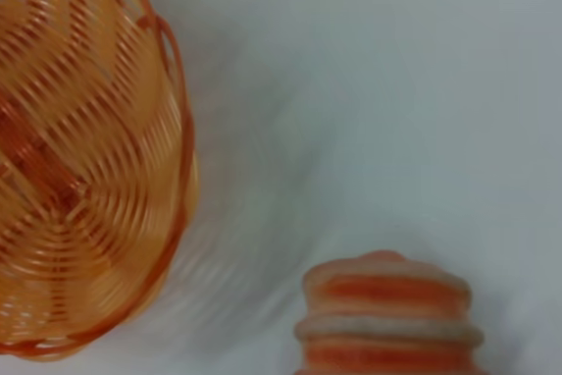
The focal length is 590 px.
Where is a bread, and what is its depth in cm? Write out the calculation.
Position in the image: (390, 360)
Endpoints: (302, 349), (475, 349)
Apparent size = 475 - 302 = 173 px
True size ≈ 5.2 cm
Distance = focal length * true size / apparent size = 590 * 5.2 / 173 = 17.7 cm
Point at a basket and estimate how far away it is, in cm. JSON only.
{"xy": [43, 164], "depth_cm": 21.9}
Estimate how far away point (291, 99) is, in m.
0.23
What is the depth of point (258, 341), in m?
0.21
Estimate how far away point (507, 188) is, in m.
0.21
